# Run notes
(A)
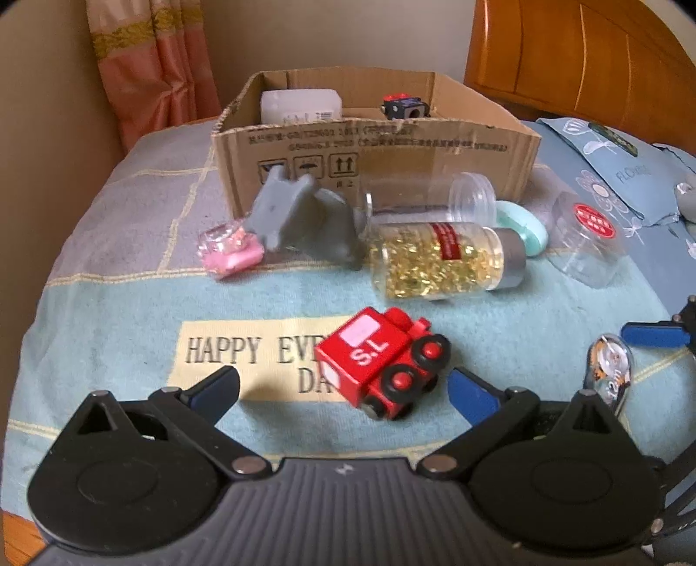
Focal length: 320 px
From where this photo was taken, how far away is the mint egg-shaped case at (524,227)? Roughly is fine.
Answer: roughly 217 mm
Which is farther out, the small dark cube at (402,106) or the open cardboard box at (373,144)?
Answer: the small dark cube
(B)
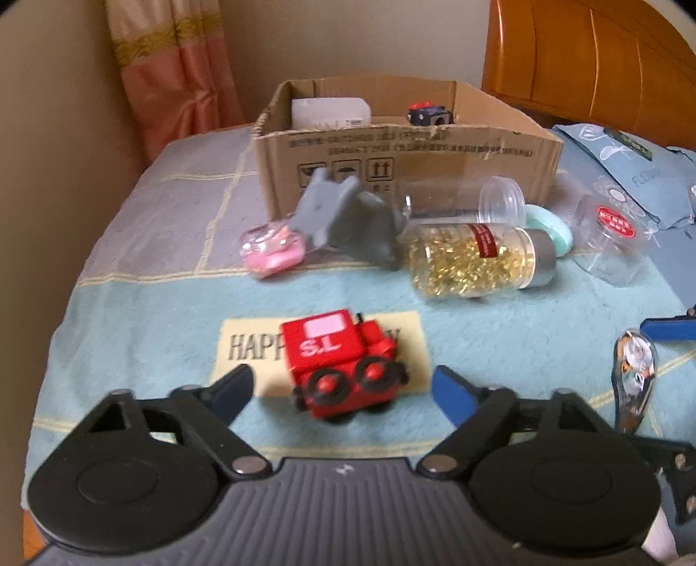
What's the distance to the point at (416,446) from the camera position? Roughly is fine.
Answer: roughly 139 mm
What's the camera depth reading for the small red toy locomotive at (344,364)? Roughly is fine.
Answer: roughly 141 mm
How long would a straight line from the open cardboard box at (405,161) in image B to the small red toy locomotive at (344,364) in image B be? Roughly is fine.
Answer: roughly 152 mm
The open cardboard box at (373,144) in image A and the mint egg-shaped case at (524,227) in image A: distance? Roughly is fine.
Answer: roughly 129 mm
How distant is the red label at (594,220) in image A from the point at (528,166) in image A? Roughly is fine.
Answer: roughly 73 mm
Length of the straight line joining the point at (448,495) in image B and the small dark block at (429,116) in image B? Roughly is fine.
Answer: roughly 378 mm
